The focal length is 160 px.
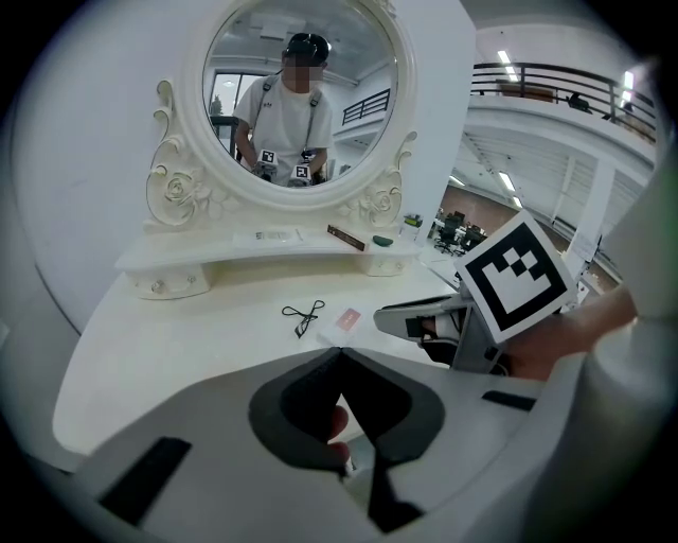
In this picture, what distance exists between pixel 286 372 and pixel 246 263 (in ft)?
1.222

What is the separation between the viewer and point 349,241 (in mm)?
366

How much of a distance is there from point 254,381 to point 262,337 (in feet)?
0.628

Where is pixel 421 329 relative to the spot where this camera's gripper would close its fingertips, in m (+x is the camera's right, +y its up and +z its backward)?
(0.069, -0.002, -0.026)

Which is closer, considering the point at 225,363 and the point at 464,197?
the point at 225,363

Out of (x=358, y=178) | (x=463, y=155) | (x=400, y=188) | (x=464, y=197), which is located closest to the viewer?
(x=358, y=178)

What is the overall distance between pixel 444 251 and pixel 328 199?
4.770 m

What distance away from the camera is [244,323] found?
0.238 meters

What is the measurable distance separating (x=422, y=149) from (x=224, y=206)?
584 mm

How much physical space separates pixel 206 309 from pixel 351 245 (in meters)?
0.324

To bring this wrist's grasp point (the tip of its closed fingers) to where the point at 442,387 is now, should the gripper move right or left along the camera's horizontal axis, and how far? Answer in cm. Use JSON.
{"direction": "right", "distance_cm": 3.8}

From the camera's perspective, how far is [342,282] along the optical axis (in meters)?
0.393

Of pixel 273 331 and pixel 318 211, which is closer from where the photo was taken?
pixel 273 331

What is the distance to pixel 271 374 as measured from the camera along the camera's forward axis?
0.223 feet

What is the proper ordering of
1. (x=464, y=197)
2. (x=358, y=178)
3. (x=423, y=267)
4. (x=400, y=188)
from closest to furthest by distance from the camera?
(x=358, y=178) → (x=400, y=188) → (x=423, y=267) → (x=464, y=197)

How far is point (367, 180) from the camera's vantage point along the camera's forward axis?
1.248 ft

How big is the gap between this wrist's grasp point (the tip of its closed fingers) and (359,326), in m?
0.186

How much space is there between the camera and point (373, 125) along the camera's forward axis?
10.498 ft

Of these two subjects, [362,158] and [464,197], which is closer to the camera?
[362,158]

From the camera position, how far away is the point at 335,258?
0.486 metres

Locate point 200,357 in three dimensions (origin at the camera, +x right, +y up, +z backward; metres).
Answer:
(-0.197, -0.125, -0.169)

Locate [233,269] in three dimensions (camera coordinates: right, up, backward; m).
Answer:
(-0.252, 0.002, -0.343)

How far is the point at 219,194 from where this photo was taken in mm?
272

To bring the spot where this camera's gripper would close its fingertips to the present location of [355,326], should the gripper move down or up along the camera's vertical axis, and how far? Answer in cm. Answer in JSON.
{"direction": "down", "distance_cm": 4.4}

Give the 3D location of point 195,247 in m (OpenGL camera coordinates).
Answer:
(-0.262, 0.042, -0.233)

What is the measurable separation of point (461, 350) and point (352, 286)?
0.302 metres

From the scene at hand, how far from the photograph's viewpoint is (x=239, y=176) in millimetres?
263
